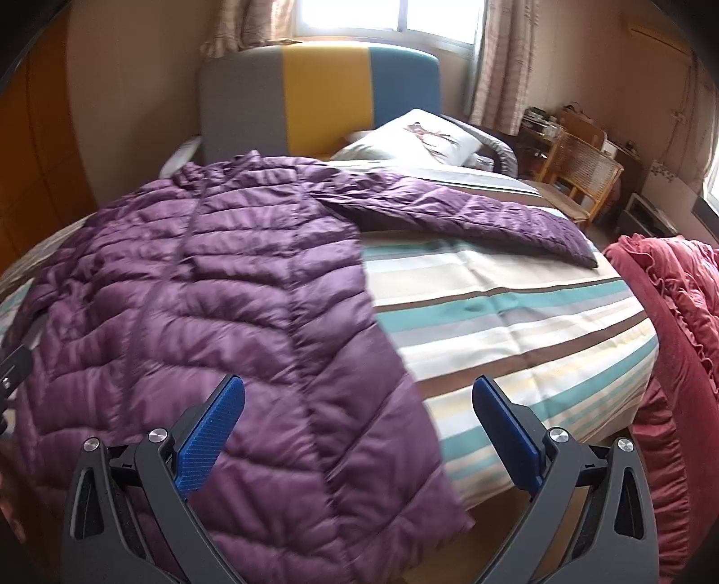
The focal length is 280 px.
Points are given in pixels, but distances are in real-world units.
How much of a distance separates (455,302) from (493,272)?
0.079 m

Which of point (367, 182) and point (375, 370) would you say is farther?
point (367, 182)

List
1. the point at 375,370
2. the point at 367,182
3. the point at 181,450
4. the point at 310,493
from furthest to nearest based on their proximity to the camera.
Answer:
the point at 367,182
the point at 375,370
the point at 310,493
the point at 181,450

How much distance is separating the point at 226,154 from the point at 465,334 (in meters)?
1.131

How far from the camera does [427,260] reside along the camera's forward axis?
29.9cm

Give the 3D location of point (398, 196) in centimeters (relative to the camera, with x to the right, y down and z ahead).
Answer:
(5.2, -13.8, 34.6)

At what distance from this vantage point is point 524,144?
1326mm

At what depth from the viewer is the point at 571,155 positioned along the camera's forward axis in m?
0.989

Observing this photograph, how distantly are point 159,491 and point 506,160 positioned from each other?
1.164 metres

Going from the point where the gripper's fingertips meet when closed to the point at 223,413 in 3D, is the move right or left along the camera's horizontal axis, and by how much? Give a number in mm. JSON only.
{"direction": "left", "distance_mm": 52}

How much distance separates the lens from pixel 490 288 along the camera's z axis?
27.1 cm

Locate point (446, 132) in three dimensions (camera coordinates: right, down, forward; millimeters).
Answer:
(309, -590, 811)

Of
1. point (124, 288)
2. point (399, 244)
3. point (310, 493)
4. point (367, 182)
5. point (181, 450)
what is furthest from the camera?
point (367, 182)

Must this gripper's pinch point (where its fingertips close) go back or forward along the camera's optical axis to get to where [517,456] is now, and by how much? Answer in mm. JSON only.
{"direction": "back", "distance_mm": 63}

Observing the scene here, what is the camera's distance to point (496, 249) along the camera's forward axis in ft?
1.061

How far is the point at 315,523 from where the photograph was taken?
4.45 inches

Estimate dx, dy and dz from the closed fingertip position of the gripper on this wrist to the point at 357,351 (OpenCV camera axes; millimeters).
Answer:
(-2, -2, 53)

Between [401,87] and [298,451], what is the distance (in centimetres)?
134.3

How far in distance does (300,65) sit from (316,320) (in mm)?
1137

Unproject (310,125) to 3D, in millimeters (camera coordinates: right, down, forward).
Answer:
(-199, -722, 964)

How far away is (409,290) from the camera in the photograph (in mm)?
264

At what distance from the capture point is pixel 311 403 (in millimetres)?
163

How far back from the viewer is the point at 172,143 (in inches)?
40.26

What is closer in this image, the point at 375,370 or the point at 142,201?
the point at 375,370

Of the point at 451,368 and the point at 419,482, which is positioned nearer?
the point at 419,482

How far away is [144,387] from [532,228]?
18.78 inches

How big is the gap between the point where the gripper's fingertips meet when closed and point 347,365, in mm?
48
